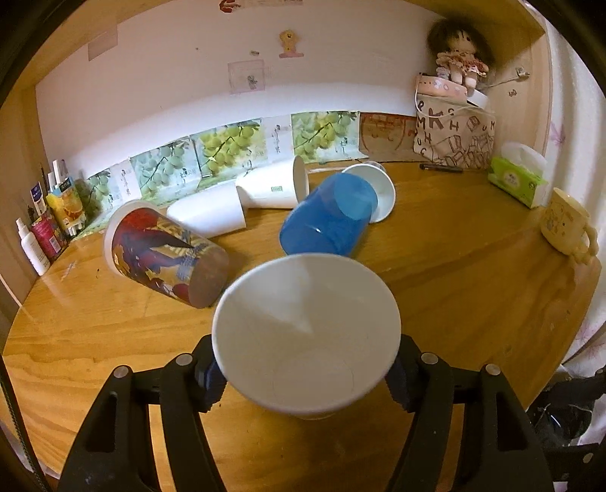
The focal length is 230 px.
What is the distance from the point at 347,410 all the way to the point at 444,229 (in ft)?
0.796

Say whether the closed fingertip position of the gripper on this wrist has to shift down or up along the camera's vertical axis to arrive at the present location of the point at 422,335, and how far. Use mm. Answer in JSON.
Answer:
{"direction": "down", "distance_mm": 29}

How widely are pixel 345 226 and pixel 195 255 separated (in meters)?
0.126

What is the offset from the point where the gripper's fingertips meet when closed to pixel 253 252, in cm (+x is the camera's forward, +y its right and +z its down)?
(11.5, -5.4, -3.5)

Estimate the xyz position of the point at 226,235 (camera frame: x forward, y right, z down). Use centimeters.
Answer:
(27.4, -9.5, -2.1)

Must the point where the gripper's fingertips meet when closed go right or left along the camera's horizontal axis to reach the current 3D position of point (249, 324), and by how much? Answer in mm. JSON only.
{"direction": "left", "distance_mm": 21}

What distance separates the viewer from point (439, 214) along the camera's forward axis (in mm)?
282

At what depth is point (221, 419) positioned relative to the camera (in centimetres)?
11.6

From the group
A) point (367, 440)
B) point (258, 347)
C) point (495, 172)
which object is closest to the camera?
point (258, 347)

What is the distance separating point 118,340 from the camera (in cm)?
15.8

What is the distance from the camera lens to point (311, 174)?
1.351ft

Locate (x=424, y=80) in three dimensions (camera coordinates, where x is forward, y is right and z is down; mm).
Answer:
(369, 275, -394)

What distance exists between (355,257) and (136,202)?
233 mm

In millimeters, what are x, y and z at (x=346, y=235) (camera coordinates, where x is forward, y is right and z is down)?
(199, 37, -14)

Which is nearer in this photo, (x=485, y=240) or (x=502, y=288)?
(x=502, y=288)

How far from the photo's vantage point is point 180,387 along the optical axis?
0.057 meters

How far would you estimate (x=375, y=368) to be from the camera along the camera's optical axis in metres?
0.071

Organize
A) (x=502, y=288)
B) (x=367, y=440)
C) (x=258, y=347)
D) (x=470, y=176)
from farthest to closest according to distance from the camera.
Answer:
(x=470, y=176)
(x=502, y=288)
(x=367, y=440)
(x=258, y=347)

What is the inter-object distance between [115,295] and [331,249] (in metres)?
0.249

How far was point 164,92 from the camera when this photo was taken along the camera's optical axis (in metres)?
0.318

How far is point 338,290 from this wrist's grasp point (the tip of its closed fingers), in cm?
4.2

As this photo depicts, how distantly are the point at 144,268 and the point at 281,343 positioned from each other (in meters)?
0.145

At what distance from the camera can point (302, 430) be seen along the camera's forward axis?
11.1cm

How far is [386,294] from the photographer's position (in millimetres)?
90

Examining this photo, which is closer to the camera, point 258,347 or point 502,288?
point 258,347

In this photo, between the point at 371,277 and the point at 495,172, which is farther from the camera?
the point at 495,172

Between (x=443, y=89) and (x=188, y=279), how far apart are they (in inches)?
22.10
